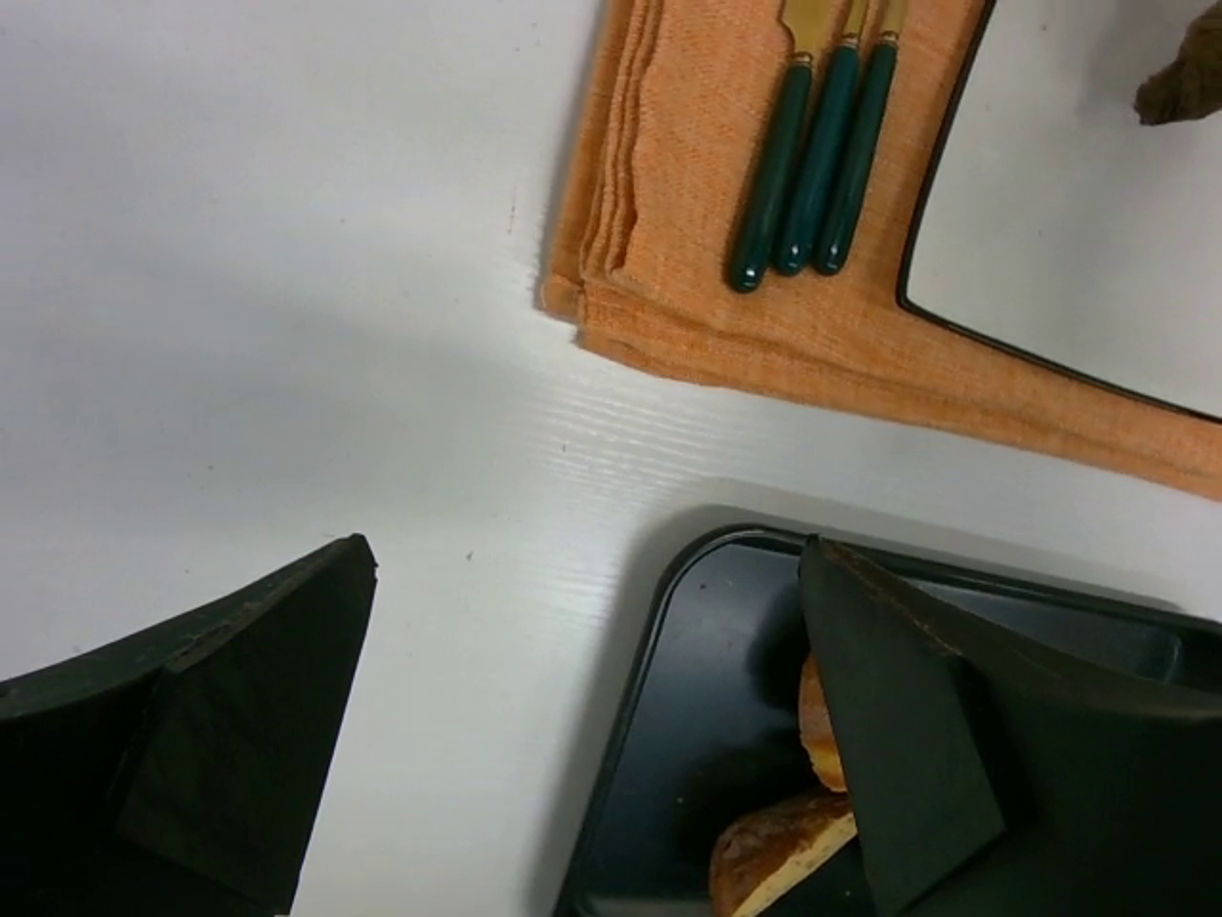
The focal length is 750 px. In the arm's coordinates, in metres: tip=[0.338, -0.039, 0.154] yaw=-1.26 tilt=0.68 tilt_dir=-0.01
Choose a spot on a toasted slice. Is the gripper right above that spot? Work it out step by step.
Toasted slice: pixel (778, 845)
Where the gripper would land: (504, 422)
Gap right in the picture ≈ 0.111 m
Gap up in the picture ≈ -0.196 m
Picture right, in the arm's axes = (cos(yaw), sin(yaw)) = (cos(-1.26), sin(-1.26)) = (0.306, -0.952)
Picture up, in the arm's axes = (-sin(yaw), cos(yaw)) = (0.952, 0.306)
Move = gap right × picture right + gap up × picture up = 0.111 × (0.306, -0.952) + (-0.196) × (0.952, 0.306) = (-0.153, -0.166) m
Target = tip + move = (0.338, -0.039) + (-0.153, -0.166) = (0.185, -0.205) m
Distance to move = √((-0.153)² + (-0.166)²) = 0.226 m
Lined up (within 0.02 m)? 0.226 ≥ 0.02, so no
